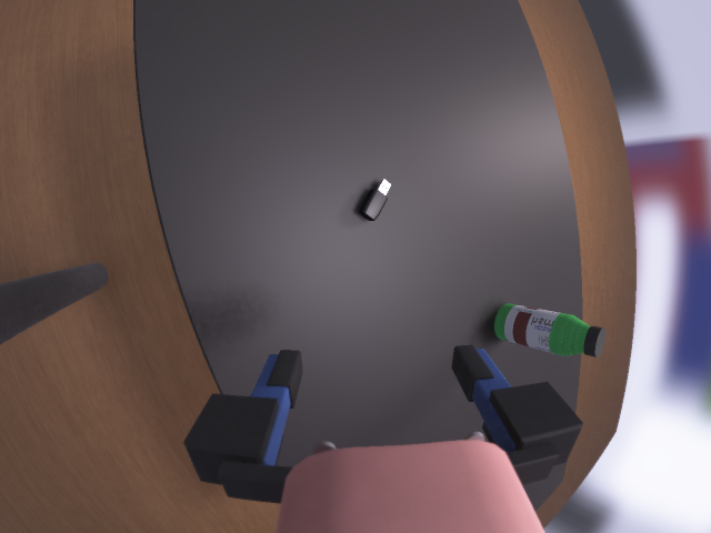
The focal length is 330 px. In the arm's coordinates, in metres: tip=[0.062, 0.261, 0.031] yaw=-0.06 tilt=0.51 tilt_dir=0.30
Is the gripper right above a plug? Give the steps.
Plug: at (374, 201)
Spot straight below the gripper: (294, 310)
Gap right in the picture ≈ 0.064 m
Gap up in the picture ≈ 0.081 m
Picture right, in the arm's axes = (cos(yaw), sin(yaw)) = (cos(-0.06), sin(-0.06)) = (0.998, -0.060)
Picture up, in the arm's axes = (-sin(yaw), cos(yaw)) = (0.060, 0.998)
Move = gap right × picture right + gap up × picture up = 0.064 × (0.998, -0.060) + 0.081 × (0.060, 0.998) = (0.069, 0.077) m
Target = tip + move = (0.062, 0.261) + (0.069, 0.077) = (0.131, 0.338) m
Distance to move = √(0.069² + 0.077²) = 0.103 m
Lined up (within 0.02 m)? 0.103 ≥ 0.02, so no
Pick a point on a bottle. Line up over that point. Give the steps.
Bottle: at (548, 331)
Spot straight below the gripper: (294, 310)
Gap right in the picture ≈ 0.233 m
Gap up in the picture ≈ -0.040 m
Picture right, in the arm's axes = (cos(yaw), sin(yaw)) = (cos(-0.06), sin(-0.06)) = (0.998, -0.060)
Picture up, in the arm's axes = (-sin(yaw), cos(yaw)) = (0.060, 0.998)
Move = gap right × picture right + gap up × picture up = 0.233 × (0.998, -0.060) + (-0.040) × (0.060, 0.998) = (0.230, -0.054) m
Target = tip + move = (0.062, 0.261) + (0.230, -0.054) = (0.292, 0.207) m
Distance to move = √(0.230² + (-0.054)²) = 0.236 m
Lined up to begin with (within 0.02 m)? 0.236 ≥ 0.02, so no
